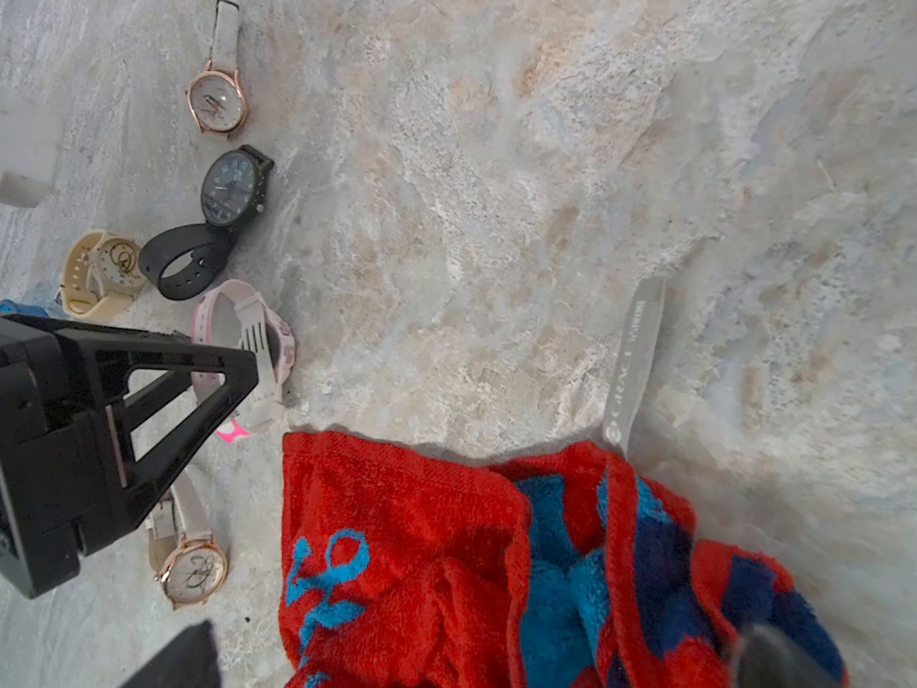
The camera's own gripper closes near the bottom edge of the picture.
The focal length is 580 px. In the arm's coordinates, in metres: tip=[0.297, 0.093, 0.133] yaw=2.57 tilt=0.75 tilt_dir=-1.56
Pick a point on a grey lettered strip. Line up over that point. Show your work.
Grey lettered strip: pixel (635, 362)
Where the gripper would land: (627, 555)
Error right in the picture ≈ -0.002 m
Error up in the picture ≈ 0.056 m
Picture right, in the arm's axes = (cos(yaw), sin(yaw)) = (cos(2.57), sin(2.57)) = (-0.841, 0.541)
Picture up, in the arm's axes = (-sin(yaw), cos(yaw)) = (-0.541, -0.841)
Move = error right · picture right + error up · picture up = -0.002 · (-0.841, 0.541) + 0.056 · (-0.541, -0.841) = (-0.029, -0.048) m
New position = tip + move = (0.297, 0.093) + (-0.029, -0.048) = (0.268, 0.045) m
Distance to move = √((-0.029)² + (-0.048)²) = 0.056 m
Lined up already (within 0.02 m)? 0.056 ≥ 0.02, so no
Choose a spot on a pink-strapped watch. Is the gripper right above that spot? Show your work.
Pink-strapped watch: pixel (238, 324)
Where the gripper would land: (627, 555)
Error right in the picture ≈ -0.207 m
Error up in the picture ≈ 0.081 m
Picture right, in the arm's axes = (cos(yaw), sin(yaw)) = (cos(2.57), sin(2.57)) = (-0.841, 0.541)
Picture up, in the arm's axes = (-sin(yaw), cos(yaw)) = (-0.541, -0.841)
Move = error right · picture right + error up · picture up = -0.207 · (-0.841, 0.541) + 0.081 · (-0.541, -0.841) = (0.130, -0.180) m
New position = tip + move = (0.297, 0.093) + (0.130, -0.180) = (0.427, -0.087) m
Distance to move = √(0.130² + (-0.180)²) = 0.222 m
Lined up (within 0.02 m)? 0.222 ≥ 0.02, so no
